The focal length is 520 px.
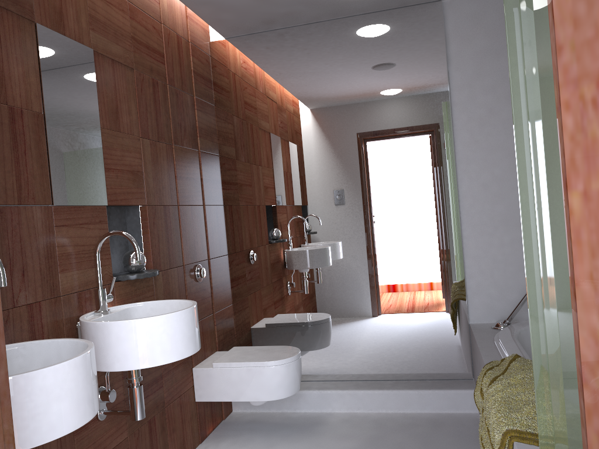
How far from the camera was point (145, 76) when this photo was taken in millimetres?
2503

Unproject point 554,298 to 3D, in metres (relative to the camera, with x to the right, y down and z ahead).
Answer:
(0.55, 0.16, 1.13)

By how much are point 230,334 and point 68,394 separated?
206cm

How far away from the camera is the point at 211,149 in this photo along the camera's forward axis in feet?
10.5

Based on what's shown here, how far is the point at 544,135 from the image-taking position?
1095 millimetres

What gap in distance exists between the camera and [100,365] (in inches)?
68.0

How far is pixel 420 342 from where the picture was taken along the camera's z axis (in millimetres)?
3060

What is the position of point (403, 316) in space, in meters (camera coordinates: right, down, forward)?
(0.62, 0.55, 3.08)

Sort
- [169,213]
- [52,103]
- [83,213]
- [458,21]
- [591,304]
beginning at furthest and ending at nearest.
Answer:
[458,21], [169,213], [83,213], [52,103], [591,304]

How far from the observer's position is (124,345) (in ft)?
5.60

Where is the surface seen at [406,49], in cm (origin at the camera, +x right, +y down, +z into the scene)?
(62, -102, 302)

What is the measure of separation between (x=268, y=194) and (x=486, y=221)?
1.30m

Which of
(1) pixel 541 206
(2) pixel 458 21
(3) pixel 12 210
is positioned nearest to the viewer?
(1) pixel 541 206

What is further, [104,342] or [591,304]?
[104,342]

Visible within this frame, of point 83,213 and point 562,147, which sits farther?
point 83,213

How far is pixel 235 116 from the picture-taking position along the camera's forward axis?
10.8 feet

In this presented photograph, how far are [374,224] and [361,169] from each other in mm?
341

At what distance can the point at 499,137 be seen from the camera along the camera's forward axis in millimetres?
2939

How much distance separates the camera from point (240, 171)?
3284mm

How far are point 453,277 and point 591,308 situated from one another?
107 inches

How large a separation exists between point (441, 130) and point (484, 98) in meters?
0.29

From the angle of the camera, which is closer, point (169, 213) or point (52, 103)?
point (52, 103)

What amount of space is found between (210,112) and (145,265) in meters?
1.21
